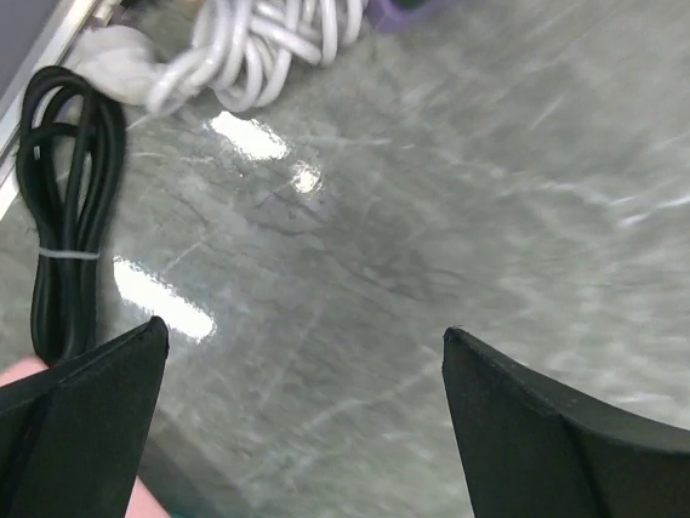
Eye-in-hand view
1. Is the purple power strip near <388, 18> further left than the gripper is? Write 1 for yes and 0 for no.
0
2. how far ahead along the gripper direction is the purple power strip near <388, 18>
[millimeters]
187
